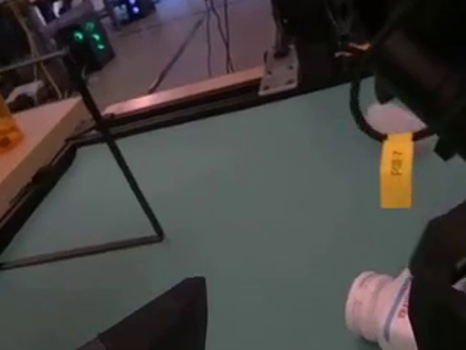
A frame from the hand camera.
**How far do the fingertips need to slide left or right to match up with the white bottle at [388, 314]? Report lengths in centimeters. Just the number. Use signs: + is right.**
5.3

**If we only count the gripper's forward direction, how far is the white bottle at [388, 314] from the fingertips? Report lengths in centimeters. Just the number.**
11.7

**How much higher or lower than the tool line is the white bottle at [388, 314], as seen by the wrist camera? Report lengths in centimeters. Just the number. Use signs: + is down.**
7.6

